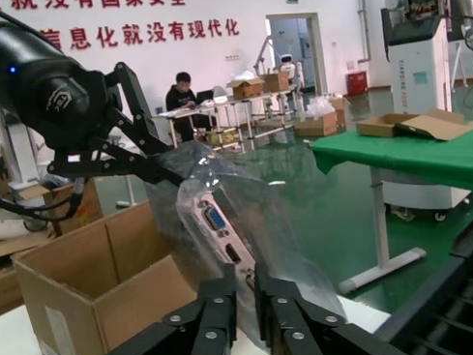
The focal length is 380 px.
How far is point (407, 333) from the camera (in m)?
0.319
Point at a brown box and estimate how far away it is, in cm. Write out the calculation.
Position in the image: (245, 88)
Edge pixels: (233, 90), (263, 86)
Apparent size = sqrt((263 - 233)^2 + (90 - 86)^2) = 30 px
Actual size ≈ 38.8 cm
Distance = focal length * actual size / apparent size = 380 * 38.8 / 30 = 491.5 cm
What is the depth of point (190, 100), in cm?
477.1
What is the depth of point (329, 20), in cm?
718.3
